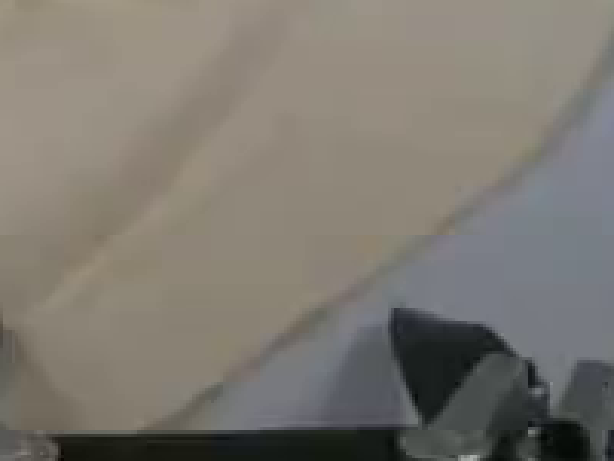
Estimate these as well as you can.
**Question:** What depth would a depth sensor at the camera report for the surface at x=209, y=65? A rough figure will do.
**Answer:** I'd estimate 27 cm.

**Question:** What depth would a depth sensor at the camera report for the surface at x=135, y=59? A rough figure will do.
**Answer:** I'd estimate 27 cm.

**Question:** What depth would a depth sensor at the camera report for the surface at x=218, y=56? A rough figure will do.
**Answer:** I'd estimate 27 cm.

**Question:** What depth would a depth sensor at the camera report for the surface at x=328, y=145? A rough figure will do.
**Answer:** I'd estimate 26 cm.

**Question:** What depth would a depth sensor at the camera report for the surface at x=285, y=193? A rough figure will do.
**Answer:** I'd estimate 24 cm.

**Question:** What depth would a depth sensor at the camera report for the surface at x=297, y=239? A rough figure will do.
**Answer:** I'd estimate 23 cm.

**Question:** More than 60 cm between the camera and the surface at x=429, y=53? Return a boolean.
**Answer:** False

